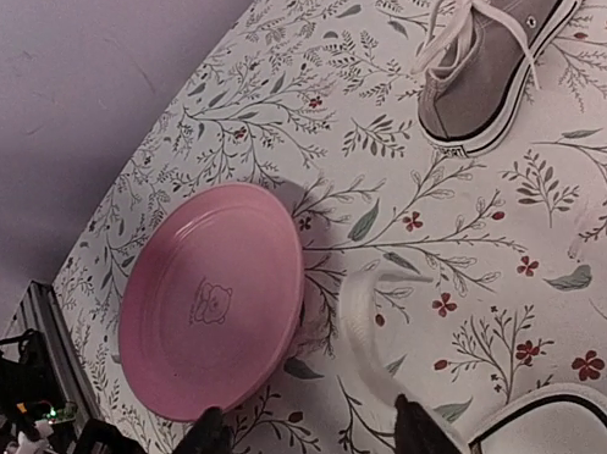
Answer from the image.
> To tow the round pink plate at 211,304 toward the nearer side edge of the picture, do you pull it right?
No
> With columns numbered from the left edge, is the column shift that would bring the round pink plate at 211,304 to the centre negative or positive?
Positive
> Which way should the gripper move sideways to bump into the shoe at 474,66, left or right, from the camera's view?
Right
